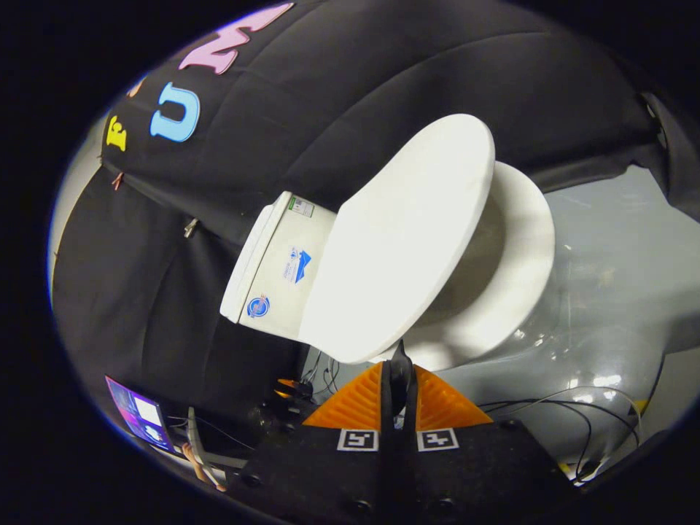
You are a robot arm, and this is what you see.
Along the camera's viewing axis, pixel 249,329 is 124cm out.
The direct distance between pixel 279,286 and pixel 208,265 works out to 92cm.
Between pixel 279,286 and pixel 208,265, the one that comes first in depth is pixel 279,286.
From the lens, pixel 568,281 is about 35cm away.
